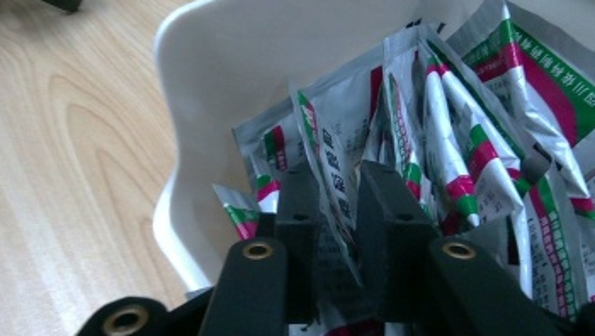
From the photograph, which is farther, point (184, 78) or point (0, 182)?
point (0, 182)

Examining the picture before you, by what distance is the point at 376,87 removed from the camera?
0.463ft

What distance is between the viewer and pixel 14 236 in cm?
16.6

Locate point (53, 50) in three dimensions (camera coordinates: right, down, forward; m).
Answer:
(-0.153, -0.074, 0.233)

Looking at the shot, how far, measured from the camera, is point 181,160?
0.363ft

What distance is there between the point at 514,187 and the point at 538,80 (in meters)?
0.053

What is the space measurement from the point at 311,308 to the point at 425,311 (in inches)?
0.89

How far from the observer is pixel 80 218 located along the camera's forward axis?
17.3cm

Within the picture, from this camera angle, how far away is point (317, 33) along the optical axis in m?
0.111

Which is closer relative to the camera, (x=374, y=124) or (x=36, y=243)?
(x=374, y=124)

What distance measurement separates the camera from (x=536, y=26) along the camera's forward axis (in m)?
0.134

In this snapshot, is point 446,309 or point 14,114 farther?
point 14,114

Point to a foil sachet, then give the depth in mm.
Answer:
(332, 179), 101 mm

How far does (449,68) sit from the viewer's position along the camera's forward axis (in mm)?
134

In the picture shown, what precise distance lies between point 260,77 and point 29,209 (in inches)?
5.54

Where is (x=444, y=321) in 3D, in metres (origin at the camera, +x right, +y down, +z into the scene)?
(0.026, 0.027, 0.063)

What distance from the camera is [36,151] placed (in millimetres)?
192

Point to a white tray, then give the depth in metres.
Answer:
(221, 85), 0.101 metres

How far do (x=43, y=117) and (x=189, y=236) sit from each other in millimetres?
148
